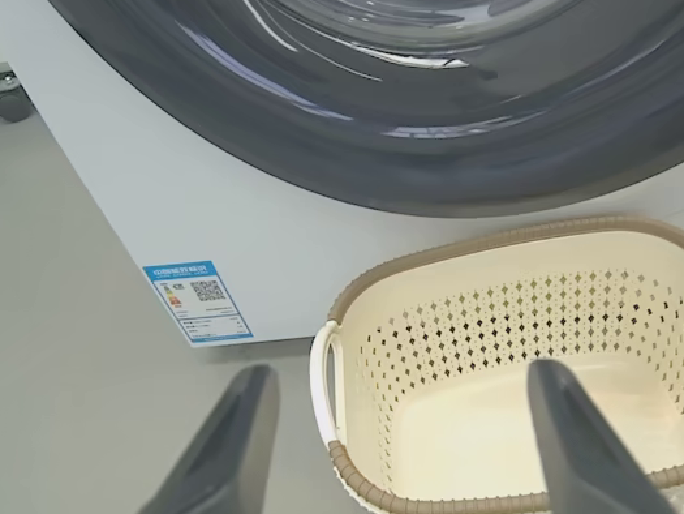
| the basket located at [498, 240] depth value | 47.7 centimeters |
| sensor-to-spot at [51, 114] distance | 47.1 centimeters |
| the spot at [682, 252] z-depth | 43.5 centimeters |
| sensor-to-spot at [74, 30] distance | 42.5 centimeters |
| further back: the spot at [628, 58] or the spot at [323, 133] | the spot at [323, 133] |
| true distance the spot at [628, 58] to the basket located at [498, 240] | 16.6 centimeters |
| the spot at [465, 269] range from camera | 48.6 centimeters |
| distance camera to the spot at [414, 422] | 51.1 centimeters |
